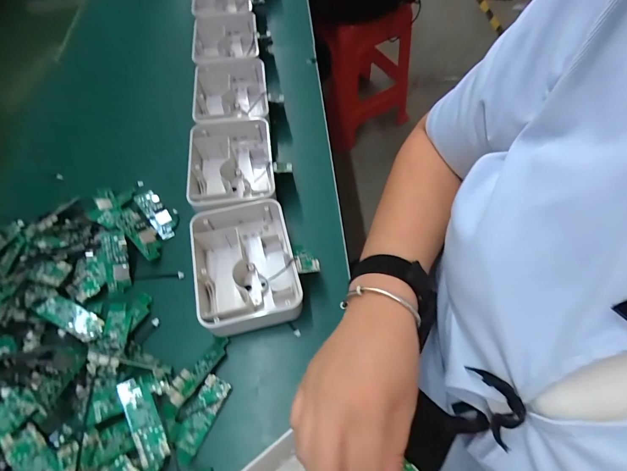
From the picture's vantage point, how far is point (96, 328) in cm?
33.2

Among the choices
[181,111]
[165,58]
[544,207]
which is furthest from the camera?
[181,111]

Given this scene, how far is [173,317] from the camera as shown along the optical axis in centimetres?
35.6

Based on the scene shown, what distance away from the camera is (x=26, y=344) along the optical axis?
305 millimetres

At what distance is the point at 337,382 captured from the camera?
0.224 meters

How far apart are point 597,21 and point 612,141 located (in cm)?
6.5

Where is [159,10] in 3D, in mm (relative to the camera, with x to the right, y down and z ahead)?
(-411, -602, 911)

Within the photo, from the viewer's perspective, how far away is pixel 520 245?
20.9 centimetres

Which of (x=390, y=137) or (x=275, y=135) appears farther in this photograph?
(x=390, y=137)

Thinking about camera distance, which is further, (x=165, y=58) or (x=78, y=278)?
(x=165, y=58)

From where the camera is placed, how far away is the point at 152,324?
0.346m

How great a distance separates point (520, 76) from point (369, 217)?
4.555 ft

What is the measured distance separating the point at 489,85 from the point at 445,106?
0.080 meters

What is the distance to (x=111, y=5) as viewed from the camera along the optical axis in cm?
78.6

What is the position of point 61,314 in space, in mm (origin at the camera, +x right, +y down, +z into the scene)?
(-246, 77, 332)

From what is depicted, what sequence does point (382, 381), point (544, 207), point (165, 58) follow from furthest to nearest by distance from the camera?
point (165, 58) → point (382, 381) → point (544, 207)

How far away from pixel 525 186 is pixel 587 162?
0.117ft

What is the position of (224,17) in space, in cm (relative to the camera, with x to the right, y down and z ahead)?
(-14.8, -36.1, 56.4)

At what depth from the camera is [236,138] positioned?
46.0cm

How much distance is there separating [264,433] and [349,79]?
1207 mm

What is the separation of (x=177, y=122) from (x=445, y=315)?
3.864ft

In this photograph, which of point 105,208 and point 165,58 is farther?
point 165,58

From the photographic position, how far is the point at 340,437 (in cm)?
21.0
